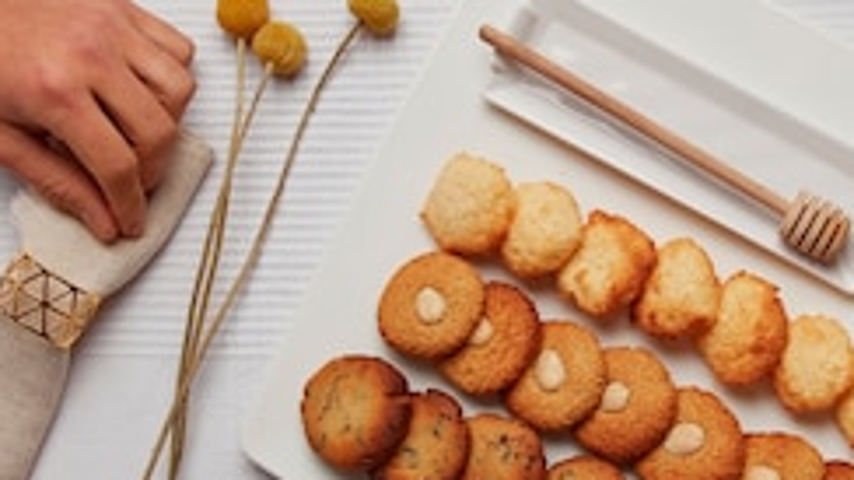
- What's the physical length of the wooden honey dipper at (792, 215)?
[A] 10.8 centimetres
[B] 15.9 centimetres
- B
